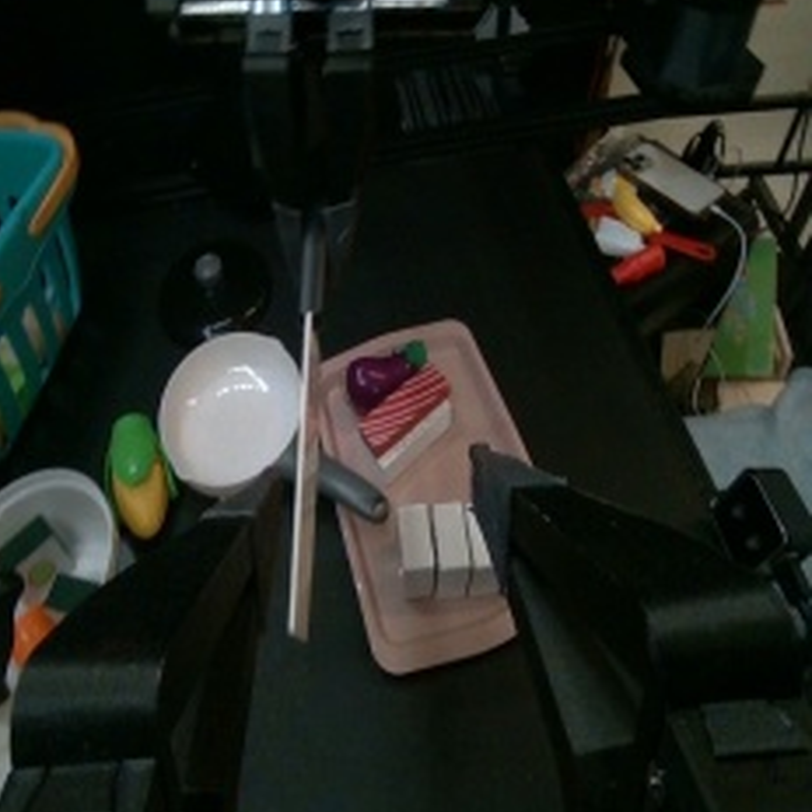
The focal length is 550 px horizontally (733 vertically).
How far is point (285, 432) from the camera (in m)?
0.445
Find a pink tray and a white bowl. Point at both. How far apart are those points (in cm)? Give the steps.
Pink tray: at (407, 635), depth: about 36.8 cm
White bowl: at (229, 407), depth: about 46.8 cm
Offset in the image plane: about 18.3 cm
Depth offset = 46.8 - 36.8 = 10.0 cm
Distance = sqrt(offset in the image plane^2 + depth offset^2) = sqrt(18.3^2 + 10.0^2) = 20.9 cm
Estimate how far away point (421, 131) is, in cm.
65.5
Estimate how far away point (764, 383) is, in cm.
111.3
